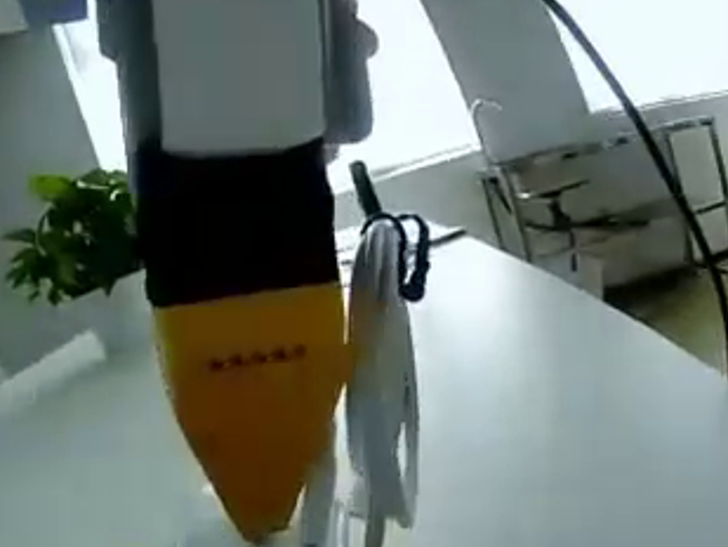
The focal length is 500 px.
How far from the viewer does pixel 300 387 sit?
0.07 m

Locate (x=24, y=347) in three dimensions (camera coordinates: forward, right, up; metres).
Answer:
(2.200, -1.806, -0.366)

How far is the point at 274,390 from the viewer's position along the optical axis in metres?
0.07

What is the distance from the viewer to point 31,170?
208.6cm

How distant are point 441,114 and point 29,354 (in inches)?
96.13

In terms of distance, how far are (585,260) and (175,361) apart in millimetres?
2202

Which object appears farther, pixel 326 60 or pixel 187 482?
pixel 187 482

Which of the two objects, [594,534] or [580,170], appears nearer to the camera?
[594,534]

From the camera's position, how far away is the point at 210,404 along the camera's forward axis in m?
0.07

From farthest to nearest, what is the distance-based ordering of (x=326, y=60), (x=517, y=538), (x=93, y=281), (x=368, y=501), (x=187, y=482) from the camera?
1. (x=93, y=281)
2. (x=187, y=482)
3. (x=517, y=538)
4. (x=368, y=501)
5. (x=326, y=60)

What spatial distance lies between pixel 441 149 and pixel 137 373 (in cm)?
189.6

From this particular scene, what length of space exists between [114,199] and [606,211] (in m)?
2.03

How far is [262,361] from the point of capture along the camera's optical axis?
0.07 m

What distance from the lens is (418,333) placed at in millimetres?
415

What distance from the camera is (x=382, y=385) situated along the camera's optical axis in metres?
0.09

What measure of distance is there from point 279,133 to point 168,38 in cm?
2.0

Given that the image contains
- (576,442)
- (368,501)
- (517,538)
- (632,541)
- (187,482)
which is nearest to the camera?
(368,501)

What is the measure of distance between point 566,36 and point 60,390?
8.179 ft

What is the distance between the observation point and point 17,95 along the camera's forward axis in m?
2.02

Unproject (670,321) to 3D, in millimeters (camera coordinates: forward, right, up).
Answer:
(1811, 1314, -148)

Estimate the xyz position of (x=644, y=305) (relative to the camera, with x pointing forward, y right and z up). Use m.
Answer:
(2.048, 1.318, -0.098)

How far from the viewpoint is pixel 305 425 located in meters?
0.08

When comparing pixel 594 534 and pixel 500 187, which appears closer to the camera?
pixel 594 534
